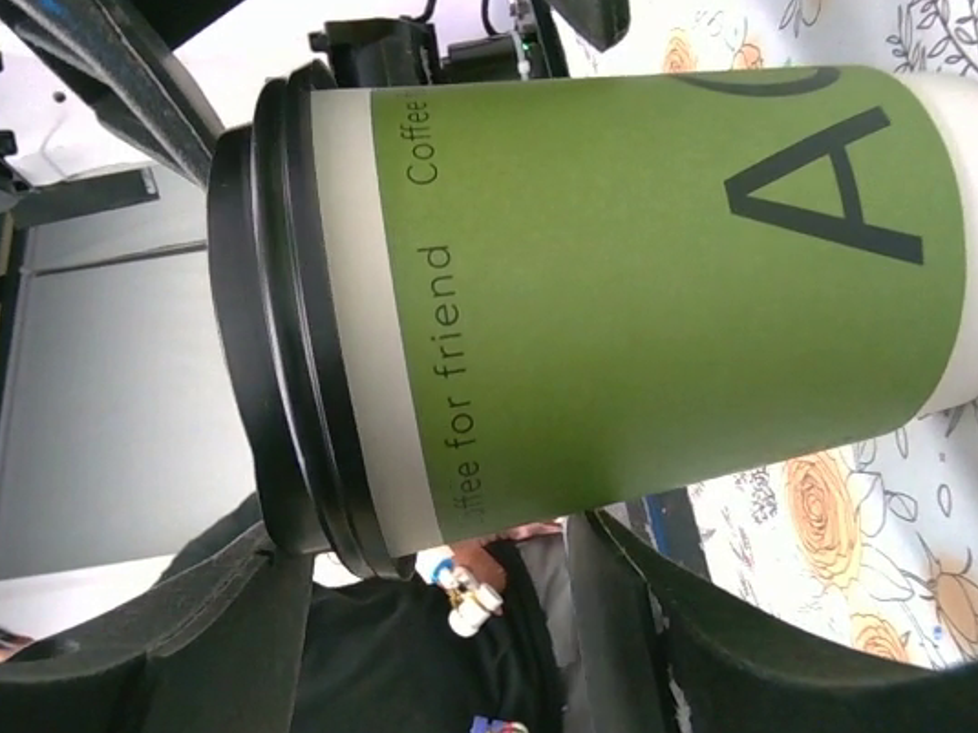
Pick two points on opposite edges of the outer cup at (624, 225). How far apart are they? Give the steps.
Actual size ≈ 6.4 cm
Edge pixels: (623, 79), (626, 495)
Size in pixels = sqrt((626 - 623)^2 + (495 - 79)^2) = 416 px
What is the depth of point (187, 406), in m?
2.841
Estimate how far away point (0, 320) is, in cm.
301.6
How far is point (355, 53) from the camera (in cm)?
44.2
